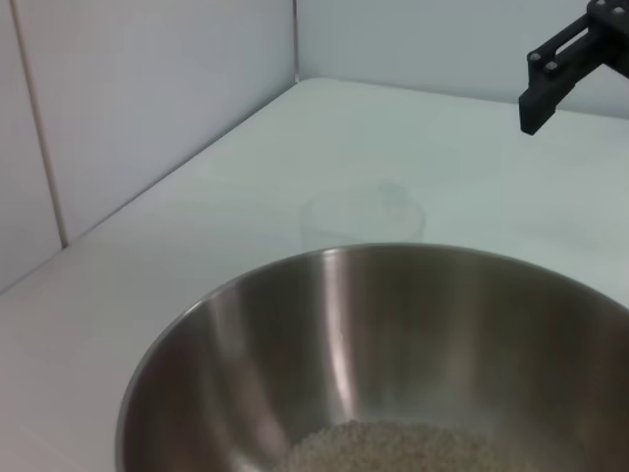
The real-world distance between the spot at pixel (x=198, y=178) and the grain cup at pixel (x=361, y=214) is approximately 14.5 cm.
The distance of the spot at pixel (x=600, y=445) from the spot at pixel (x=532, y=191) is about 30.4 cm.
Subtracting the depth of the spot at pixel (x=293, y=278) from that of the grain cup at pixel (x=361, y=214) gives 20.6 cm.
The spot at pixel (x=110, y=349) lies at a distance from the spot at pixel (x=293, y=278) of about 14.0 cm.
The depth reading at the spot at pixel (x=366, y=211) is 59.3 cm.
